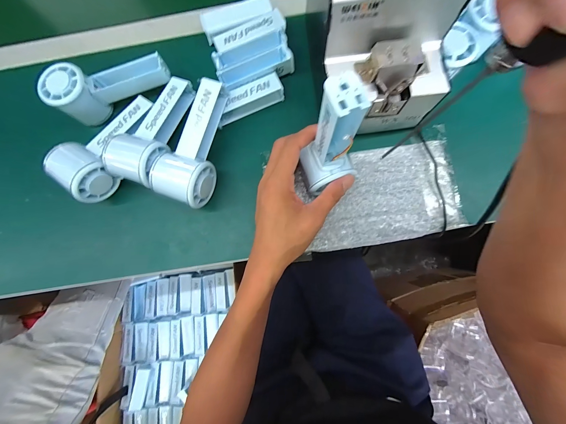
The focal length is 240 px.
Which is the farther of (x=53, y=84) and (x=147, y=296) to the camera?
(x=147, y=296)

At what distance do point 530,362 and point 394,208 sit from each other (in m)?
0.183

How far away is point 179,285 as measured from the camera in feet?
2.258

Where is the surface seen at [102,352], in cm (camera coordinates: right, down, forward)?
(-41.4, 32.2, 55.8)

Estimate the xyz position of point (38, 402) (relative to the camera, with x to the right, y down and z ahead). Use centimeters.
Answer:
(-45.7, 35.7, 45.4)

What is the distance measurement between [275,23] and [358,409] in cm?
54.1

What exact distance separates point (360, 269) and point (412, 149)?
21.4cm

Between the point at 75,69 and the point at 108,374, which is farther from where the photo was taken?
the point at 108,374

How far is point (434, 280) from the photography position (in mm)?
698

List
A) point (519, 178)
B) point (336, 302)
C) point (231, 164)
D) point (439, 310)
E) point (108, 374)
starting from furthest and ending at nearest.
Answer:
point (108, 374), point (439, 310), point (336, 302), point (231, 164), point (519, 178)

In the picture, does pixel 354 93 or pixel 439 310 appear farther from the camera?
pixel 439 310

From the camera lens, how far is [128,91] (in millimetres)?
330

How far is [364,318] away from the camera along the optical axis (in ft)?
1.319

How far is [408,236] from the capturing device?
0.301 meters

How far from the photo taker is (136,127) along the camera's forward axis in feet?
1.025

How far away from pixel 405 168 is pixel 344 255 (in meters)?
0.184

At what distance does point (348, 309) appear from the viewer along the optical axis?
0.410 metres

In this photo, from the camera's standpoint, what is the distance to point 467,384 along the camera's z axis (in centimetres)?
51.6

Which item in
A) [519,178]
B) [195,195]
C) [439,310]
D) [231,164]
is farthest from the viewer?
[439,310]

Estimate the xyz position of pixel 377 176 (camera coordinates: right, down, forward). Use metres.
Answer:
(0.124, -0.046, 0.316)

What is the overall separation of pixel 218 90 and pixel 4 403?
2.116 feet

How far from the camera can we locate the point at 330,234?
0.305 m

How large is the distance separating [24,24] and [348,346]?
1799mm
